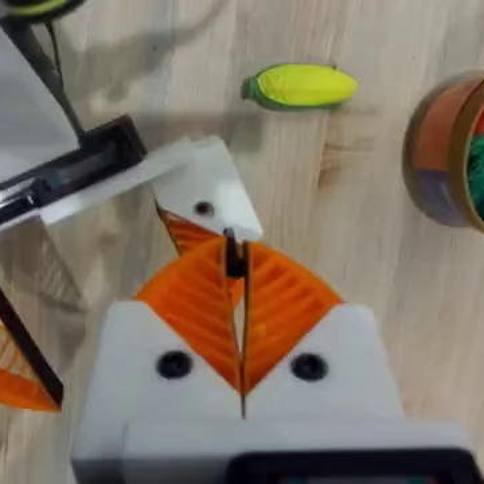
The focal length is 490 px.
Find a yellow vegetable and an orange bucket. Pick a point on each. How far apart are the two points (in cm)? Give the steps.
Yellow vegetable: at (301, 88), depth ≈ 37.9 cm
Orange bucket: at (436, 170), depth ≈ 38.1 cm
Offset in the image plane ≈ 12.2 cm
Depth offset = 38.1 − 37.9 = 0.2 cm
Total distance = √(offset in the image plane² + depth offset²) = √(12.2² + 0.2²) = 12.2 cm
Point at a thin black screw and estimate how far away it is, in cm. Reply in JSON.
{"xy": [233, 256], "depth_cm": 18.7}
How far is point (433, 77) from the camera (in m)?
0.429
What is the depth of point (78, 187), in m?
0.209
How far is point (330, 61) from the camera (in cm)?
41.0
